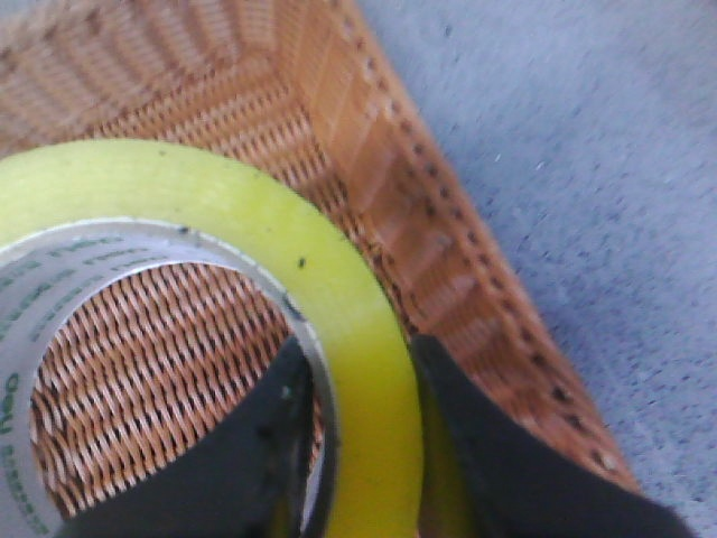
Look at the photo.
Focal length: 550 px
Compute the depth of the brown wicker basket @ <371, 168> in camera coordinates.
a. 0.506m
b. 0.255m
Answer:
b. 0.255m
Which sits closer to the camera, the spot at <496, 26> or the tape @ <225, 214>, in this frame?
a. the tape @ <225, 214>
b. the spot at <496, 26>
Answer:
a. the tape @ <225, 214>
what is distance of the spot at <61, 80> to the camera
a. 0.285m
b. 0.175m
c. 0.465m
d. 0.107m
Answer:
a. 0.285m
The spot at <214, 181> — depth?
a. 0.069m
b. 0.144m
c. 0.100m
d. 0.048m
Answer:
c. 0.100m
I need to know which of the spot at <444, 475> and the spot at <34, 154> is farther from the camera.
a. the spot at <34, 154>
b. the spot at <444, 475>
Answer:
a. the spot at <34, 154>
